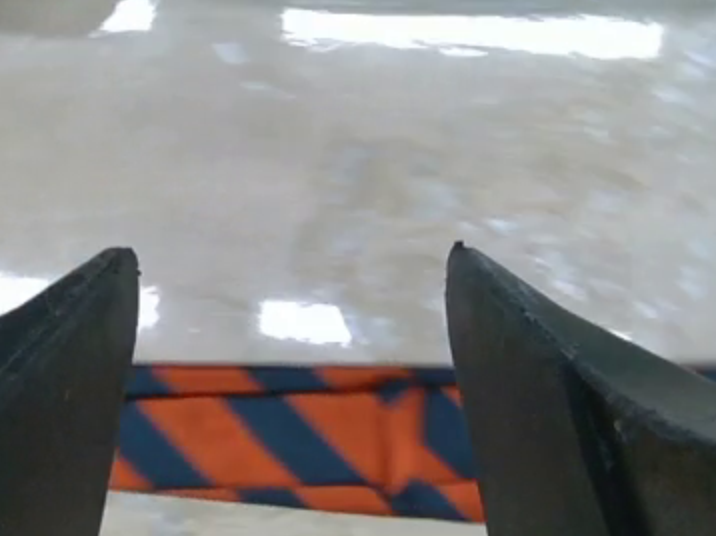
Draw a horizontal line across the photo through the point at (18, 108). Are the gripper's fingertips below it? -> yes
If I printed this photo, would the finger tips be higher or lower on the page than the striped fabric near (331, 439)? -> higher
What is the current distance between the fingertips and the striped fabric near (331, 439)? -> 155 mm
